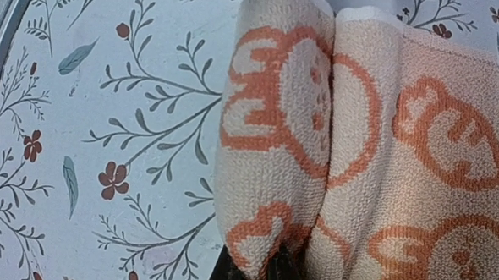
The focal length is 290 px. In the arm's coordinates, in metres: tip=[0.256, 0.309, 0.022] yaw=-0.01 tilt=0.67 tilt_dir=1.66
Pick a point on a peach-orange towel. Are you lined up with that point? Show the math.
Peach-orange towel: at (370, 150)
Spot straight below the gripper: (255, 253)
Gap right in the image ≈ 0.040 m
Gap up in the image ≈ 0.035 m
Image right, in the arm's axes = (cos(yaw), sin(yaw)) = (cos(-0.01), sin(-0.01)) = (1.000, -0.010)
Image up, in the arm's axes = (-sin(yaw), cos(yaw)) = (0.010, 1.000)
Move = gap right * image right + gap up * image up = 0.040 * (1.000, -0.010) + 0.035 * (0.010, 1.000) = (0.040, 0.035) m
Goal = tip + move = (0.256, 0.309) + (0.040, 0.035) = (0.296, 0.344) m
Length of the move = sqrt(0.040^2 + 0.035^2) = 0.053 m
Lined up (within 0.02 m)? 0.053 >= 0.02, so no
